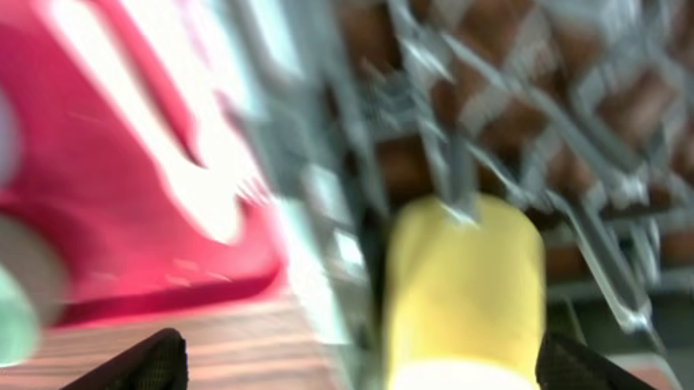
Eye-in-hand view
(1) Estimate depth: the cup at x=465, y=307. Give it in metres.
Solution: 0.174 metres
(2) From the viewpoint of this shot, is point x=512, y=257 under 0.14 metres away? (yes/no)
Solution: no
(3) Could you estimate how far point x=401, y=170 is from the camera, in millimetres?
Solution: 240 millimetres
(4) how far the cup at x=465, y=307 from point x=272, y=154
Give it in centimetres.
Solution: 9.6 centimetres
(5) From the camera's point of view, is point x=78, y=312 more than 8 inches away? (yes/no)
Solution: yes
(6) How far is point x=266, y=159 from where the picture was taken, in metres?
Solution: 0.146 metres
